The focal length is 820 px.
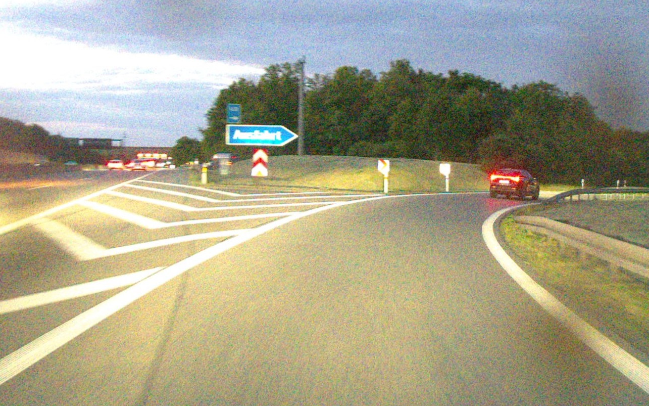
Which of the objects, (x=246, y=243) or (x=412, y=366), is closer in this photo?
(x=412, y=366)

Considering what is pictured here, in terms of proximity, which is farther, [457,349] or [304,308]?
[304,308]

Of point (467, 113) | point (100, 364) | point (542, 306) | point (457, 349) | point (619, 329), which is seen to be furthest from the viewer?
point (467, 113)

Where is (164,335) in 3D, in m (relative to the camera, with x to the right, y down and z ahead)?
(-1.33, 1.05, 6.89)

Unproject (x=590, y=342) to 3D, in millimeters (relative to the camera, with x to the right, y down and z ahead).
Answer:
(2389, 1188, 7309)

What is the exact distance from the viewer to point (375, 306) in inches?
341

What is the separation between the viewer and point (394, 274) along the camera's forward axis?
11.3 metres

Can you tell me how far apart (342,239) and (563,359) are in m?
9.09

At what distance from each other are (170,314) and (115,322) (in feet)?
1.91

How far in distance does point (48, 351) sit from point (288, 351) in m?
1.85

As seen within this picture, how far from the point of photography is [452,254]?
14216 mm

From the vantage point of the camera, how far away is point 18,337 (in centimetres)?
686

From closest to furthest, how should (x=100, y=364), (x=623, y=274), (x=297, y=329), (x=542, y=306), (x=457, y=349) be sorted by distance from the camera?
(x=100, y=364)
(x=457, y=349)
(x=297, y=329)
(x=542, y=306)
(x=623, y=274)

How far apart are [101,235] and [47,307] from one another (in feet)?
23.5

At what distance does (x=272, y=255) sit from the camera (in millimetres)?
12682

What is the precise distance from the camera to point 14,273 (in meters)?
10.5

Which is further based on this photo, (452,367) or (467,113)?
(467,113)

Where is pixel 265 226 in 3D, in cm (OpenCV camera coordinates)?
(-124, 46, 1740)

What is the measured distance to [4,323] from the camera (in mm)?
7444

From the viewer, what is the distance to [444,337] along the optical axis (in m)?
7.33

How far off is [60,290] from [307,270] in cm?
334

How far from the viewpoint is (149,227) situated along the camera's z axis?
1640 centimetres

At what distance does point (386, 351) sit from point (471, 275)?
199 inches
